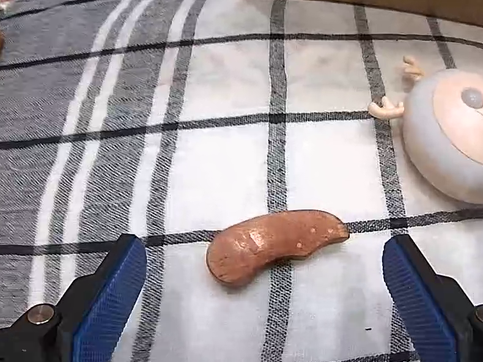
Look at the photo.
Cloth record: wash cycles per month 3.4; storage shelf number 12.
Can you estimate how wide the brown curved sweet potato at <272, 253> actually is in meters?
0.020

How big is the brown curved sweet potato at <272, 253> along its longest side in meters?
0.052

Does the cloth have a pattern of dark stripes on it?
Yes, the cloth has dark stripes crossing it.

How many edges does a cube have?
12 edges

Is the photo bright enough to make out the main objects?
The photo is bright enough for the main objects to be made out clearly.

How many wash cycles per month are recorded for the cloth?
3.4 wash cycles per month

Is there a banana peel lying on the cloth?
No, there is no banana peel on the cloth.

